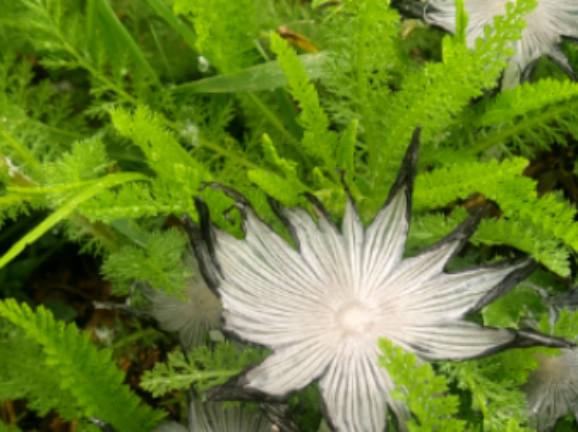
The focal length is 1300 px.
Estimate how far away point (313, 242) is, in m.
0.149
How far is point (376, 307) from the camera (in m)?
0.148
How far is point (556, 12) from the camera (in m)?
0.172
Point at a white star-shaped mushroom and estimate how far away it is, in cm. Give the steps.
Position in the image: (350, 306)
Endpoints: (220, 302), (563, 343)
Span in the image = √((563 - 220)² + (343 - 302)²) = 345 px
Physical span ≈ 3.9 cm
Depth = focal length × physical span / span in the image = 1300 × 3.9 / 345 = 14.7 cm
